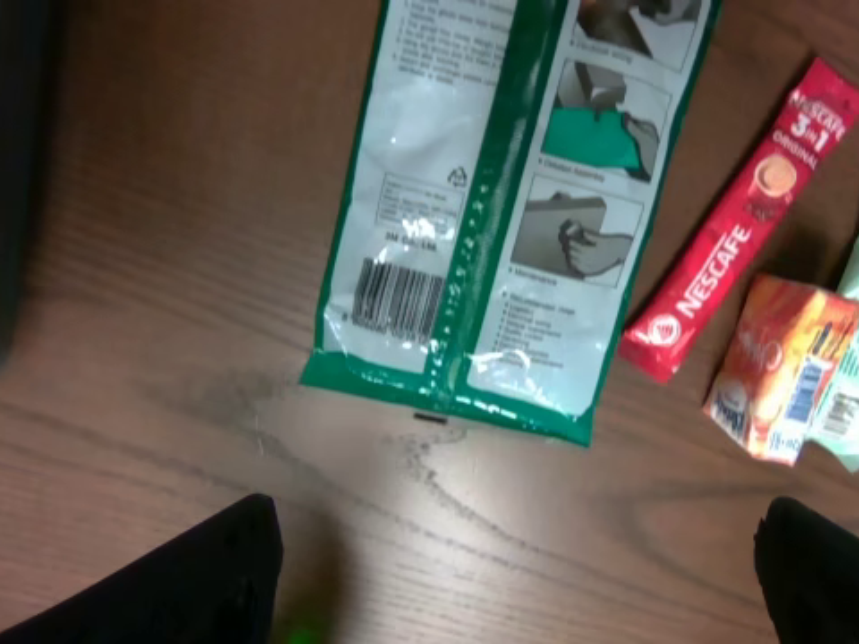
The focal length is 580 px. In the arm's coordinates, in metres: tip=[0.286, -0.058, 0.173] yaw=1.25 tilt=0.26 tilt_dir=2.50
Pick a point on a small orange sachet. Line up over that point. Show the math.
Small orange sachet: at (781, 365)
Spot straight below the gripper: (482, 319)
Gap right in the image ≈ 0.120 m
Gap up in the image ≈ -0.012 m
Image right, in the arm's axes = (cos(yaw), sin(yaw)) = (cos(1.25), sin(1.25)) = (0.315, 0.949)
Image up, in the arm's axes = (-sin(yaw), cos(yaw)) = (-0.949, 0.315)
Move = gap right · image right + gap up · image up = 0.120 · (0.315, 0.949) + (-0.012) · (-0.949, 0.315) = (0.049, 0.110) m
New position = tip + move = (0.286, -0.058) + (0.049, 0.110) = (0.335, 0.052) m
Length of the move = √(0.049² + 0.110²) = 0.120 m
Lined up before moving (within 0.02 m)? 0.120 ≥ 0.02, so no
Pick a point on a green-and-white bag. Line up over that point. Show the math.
Green-and-white bag: at (501, 197)
Spot straight below the gripper: (482, 319)
Gap right in the image ≈ 0.009 m
Gap up in the image ≈ 0.053 m
Image right, in the arm's axes = (cos(yaw), sin(yaw)) = (cos(1.25), sin(1.25)) = (0.315, 0.949)
Image up, in the arm's axes = (-sin(yaw), cos(yaw)) = (-0.949, 0.315)
Move = gap right · image right + gap up · image up = 0.009 · (0.315, 0.949) + 0.053 · (-0.949, 0.315) = (-0.047, 0.025) m
New position = tip + move = (0.286, -0.058) + (-0.047, 0.025) = (0.239, -0.033) m
Length of the move = √((-0.047)² + 0.025²) = 0.053 m
Lined up before moving (within 0.02 m)? 0.053 ≥ 0.02, so no
